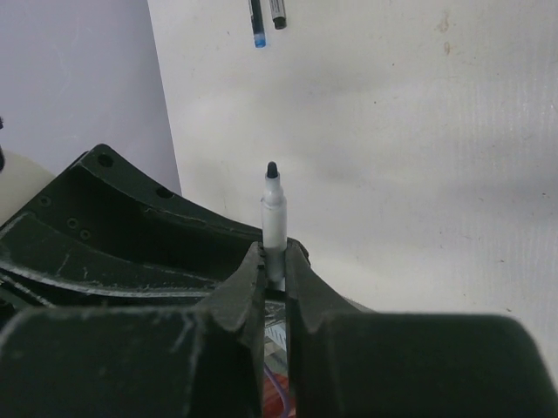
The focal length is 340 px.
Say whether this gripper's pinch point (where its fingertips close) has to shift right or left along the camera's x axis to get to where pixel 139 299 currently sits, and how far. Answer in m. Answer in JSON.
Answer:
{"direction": "left", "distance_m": 0.058}

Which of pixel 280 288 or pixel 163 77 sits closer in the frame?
pixel 280 288

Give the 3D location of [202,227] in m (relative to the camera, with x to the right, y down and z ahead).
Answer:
(-0.038, 0.008, 0.167)

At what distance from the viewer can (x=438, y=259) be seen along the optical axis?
0.732 feet

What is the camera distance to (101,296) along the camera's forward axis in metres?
0.142

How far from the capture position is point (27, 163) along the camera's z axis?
0.165 m

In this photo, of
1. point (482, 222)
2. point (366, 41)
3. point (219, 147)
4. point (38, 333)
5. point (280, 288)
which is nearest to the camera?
point (38, 333)

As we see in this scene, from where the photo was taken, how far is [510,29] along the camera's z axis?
0.162 m

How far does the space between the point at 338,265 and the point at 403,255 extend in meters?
0.076

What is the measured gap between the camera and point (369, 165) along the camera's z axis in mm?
255

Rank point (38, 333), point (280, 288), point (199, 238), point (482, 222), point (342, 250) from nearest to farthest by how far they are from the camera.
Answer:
1. point (38, 333)
2. point (280, 288)
3. point (199, 238)
4. point (482, 222)
5. point (342, 250)

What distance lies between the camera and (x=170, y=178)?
0.736 meters

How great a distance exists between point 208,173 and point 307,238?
0.808ft

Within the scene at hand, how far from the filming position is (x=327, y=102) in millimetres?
277

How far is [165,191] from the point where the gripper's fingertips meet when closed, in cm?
7.2

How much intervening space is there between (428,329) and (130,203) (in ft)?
0.526

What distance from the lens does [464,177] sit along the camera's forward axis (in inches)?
7.73

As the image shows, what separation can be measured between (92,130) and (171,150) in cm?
15.2

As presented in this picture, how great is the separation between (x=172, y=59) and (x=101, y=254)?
503mm

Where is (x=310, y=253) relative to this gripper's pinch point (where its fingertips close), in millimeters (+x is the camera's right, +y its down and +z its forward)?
(32, 25, 195)

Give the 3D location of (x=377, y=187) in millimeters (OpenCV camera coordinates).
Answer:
(73, -18, 253)

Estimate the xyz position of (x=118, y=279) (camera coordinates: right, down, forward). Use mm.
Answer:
(-67, 28, 140)

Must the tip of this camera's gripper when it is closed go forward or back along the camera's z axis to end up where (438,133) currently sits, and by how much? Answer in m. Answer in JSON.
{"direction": "forward", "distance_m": 0.054}

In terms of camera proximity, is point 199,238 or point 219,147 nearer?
point 199,238

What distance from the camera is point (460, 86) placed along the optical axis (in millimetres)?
187

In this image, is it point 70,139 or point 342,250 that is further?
point 70,139

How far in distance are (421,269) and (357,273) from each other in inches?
2.60
